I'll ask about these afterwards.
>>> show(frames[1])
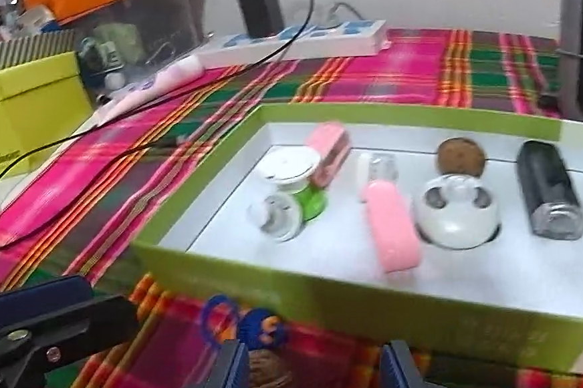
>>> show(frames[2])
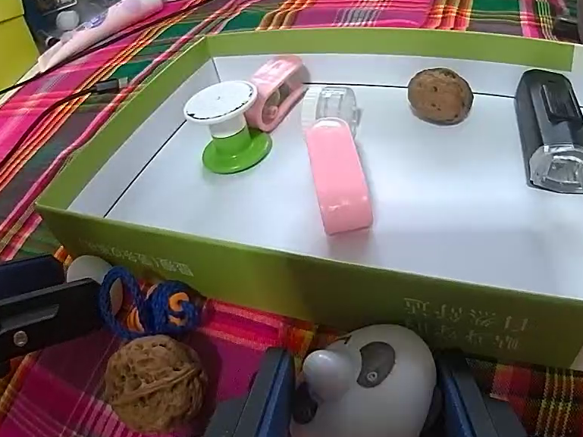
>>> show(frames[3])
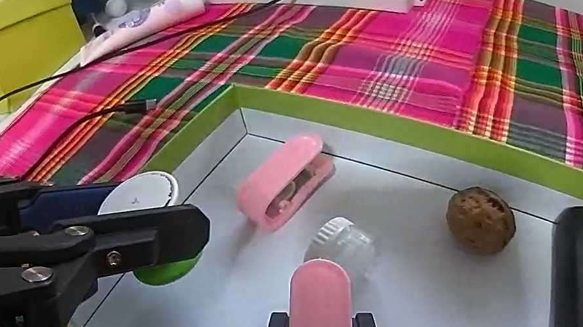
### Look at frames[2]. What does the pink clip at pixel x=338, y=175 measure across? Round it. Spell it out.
Two centimetres.

